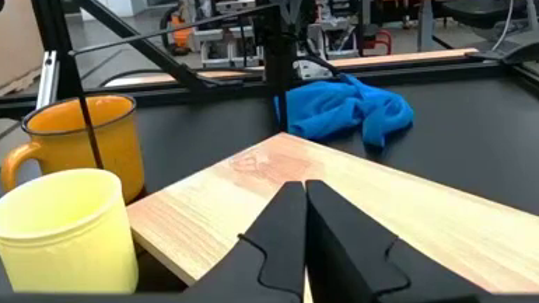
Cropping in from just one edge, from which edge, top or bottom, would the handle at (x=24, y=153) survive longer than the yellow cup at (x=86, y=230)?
bottom
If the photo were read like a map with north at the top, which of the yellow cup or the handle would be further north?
the handle
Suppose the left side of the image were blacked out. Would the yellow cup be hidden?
yes
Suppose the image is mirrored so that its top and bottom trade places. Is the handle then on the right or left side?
left
